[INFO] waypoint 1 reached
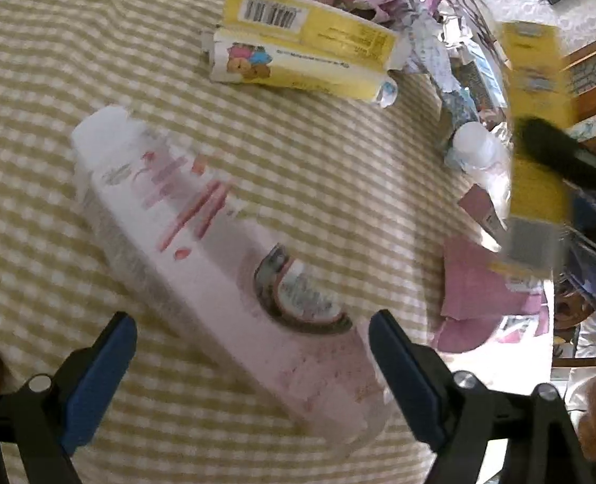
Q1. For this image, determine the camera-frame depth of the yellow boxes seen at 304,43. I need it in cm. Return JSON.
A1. {"result_cm": 16.5}

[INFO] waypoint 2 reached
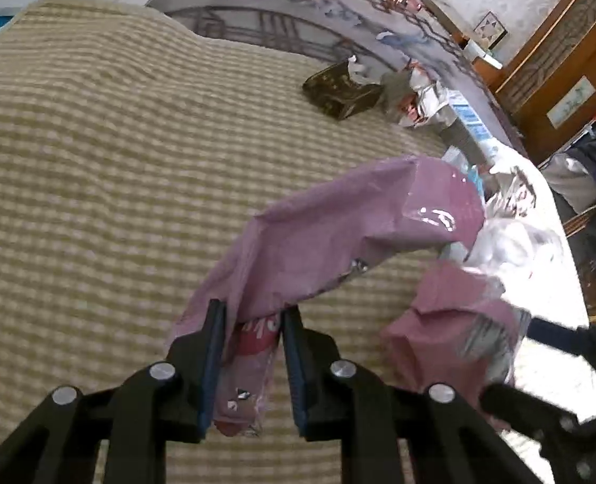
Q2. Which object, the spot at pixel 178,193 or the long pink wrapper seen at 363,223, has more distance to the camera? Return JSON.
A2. {"result": "spot at pixel 178,193"}

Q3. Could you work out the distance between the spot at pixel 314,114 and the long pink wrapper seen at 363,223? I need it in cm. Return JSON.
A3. {"result_cm": 20.8}

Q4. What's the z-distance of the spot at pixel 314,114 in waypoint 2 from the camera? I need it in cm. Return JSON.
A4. {"result_cm": 27.9}

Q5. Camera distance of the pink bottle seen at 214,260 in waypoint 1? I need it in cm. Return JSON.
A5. {"result_cm": 10.2}

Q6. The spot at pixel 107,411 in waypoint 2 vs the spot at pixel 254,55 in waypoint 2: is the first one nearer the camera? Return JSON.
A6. {"result": true}

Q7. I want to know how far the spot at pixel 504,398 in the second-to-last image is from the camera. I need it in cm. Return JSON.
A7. {"result_cm": 7.1}

